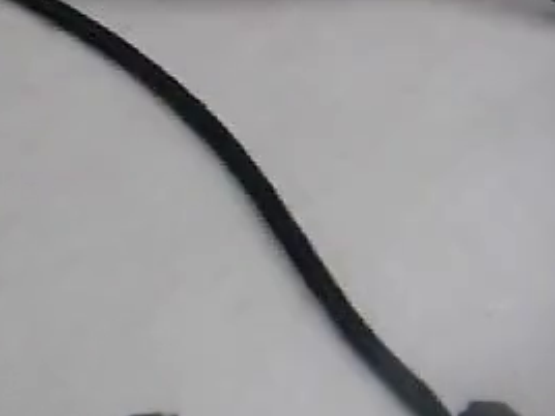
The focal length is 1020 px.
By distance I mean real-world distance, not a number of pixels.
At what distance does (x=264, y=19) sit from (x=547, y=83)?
8.3cm

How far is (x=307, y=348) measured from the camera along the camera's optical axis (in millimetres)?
251

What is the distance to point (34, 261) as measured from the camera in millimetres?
263

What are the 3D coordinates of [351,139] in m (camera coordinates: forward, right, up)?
(0.280, 0.020, 0.019)

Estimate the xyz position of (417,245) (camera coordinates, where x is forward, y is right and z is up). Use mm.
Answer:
(264, 37, -10)

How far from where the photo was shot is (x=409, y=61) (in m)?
0.292

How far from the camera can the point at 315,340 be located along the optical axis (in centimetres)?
25.2

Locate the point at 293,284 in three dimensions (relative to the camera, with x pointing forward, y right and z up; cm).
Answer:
(25.9, 0.4, -2.0)

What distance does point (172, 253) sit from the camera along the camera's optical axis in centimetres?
26.4

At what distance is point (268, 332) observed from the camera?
25.3 centimetres

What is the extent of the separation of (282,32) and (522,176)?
0.081 metres

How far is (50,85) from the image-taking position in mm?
289

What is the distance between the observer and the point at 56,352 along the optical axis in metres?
0.251

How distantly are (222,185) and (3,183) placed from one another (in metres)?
0.058

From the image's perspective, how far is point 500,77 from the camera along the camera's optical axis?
288mm

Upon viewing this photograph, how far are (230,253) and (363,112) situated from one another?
5.6 cm

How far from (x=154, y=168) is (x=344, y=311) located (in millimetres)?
66

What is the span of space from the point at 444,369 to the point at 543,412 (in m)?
0.026
